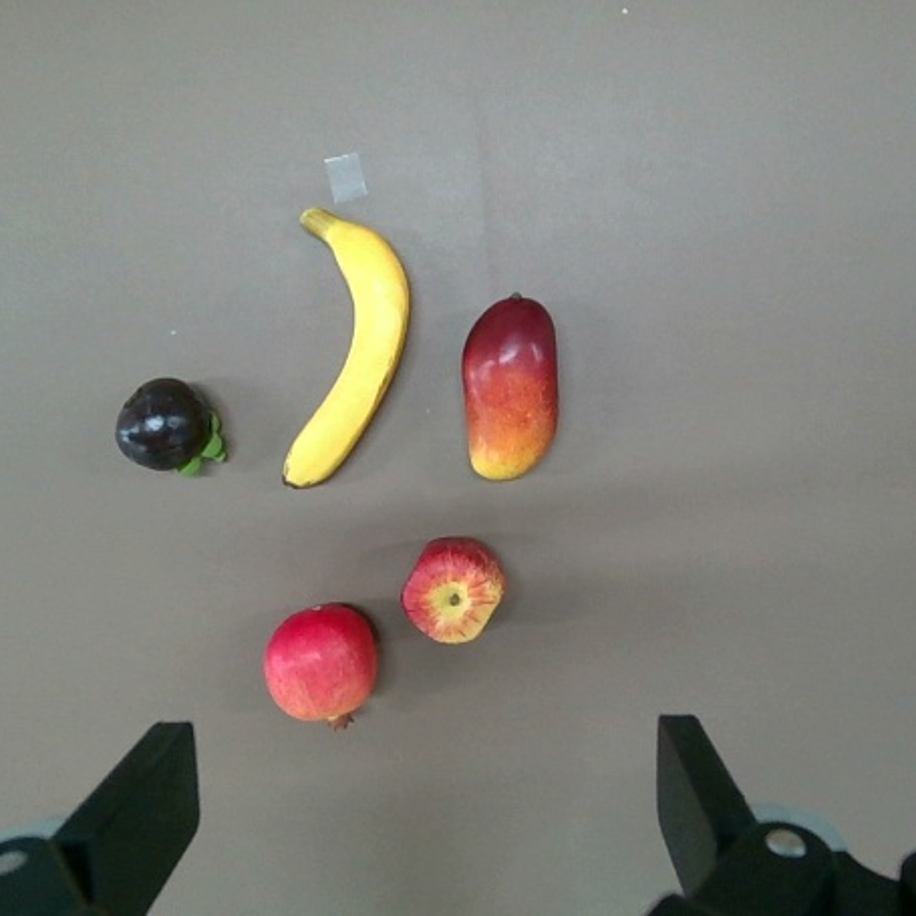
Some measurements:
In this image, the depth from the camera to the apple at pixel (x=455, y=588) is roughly 51 cm.
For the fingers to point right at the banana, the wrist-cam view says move up.
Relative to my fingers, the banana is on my left.
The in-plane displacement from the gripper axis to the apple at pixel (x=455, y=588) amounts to 1 cm to the left and 7 cm down.
